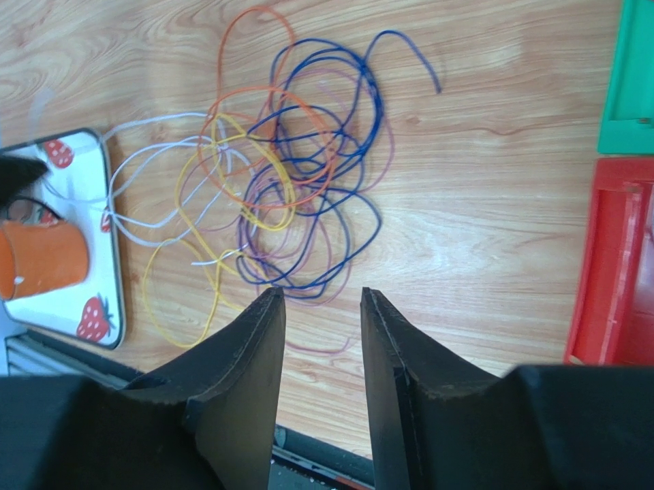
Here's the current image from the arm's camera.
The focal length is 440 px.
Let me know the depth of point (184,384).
6.9 centimeters.
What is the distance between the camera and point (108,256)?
53.0 centimeters.
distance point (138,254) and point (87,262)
10.5 centimeters.
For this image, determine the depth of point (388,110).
30.6 centimeters.
